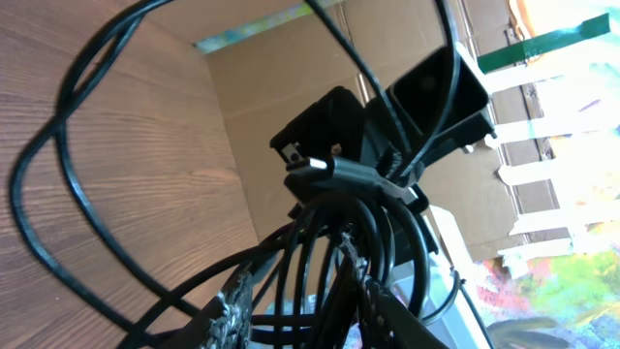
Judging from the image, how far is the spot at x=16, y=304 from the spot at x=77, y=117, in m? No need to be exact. 0.27
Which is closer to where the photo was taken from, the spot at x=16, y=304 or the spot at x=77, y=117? spot at x=16, y=304
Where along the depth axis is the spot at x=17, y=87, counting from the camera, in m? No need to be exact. 0.41
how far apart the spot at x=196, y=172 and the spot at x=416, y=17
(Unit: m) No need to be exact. 0.72
